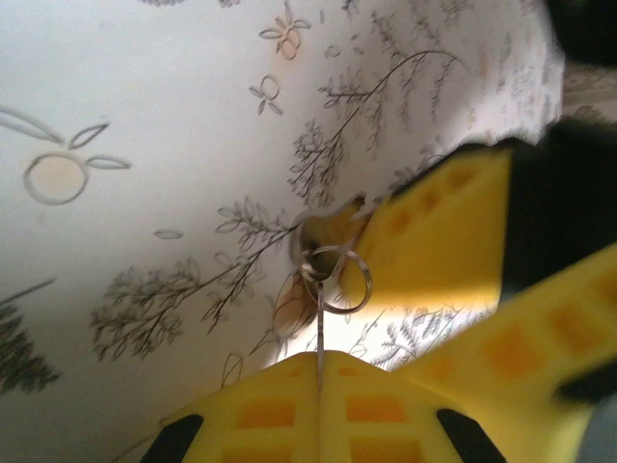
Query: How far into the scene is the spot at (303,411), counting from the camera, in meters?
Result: The spot at (303,411) sits about 0.065 m away.
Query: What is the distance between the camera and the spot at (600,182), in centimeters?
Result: The spot at (600,182) sits about 10.4 cm away.
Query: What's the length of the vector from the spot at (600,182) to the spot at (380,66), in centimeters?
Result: About 7.7 cm apart.
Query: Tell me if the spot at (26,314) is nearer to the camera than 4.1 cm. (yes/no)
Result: No
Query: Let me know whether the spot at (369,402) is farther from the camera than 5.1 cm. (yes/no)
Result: Yes
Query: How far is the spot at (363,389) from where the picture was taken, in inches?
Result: That's 2.8 in.
